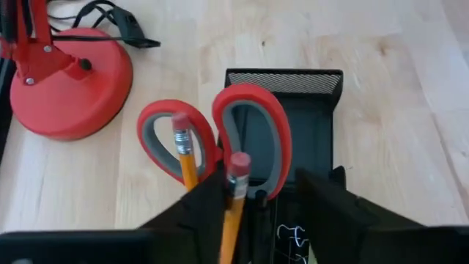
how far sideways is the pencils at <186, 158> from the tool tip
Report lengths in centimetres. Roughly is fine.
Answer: left: 3 centimetres
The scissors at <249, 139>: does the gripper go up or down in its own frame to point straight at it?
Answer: down
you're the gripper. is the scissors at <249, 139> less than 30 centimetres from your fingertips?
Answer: yes
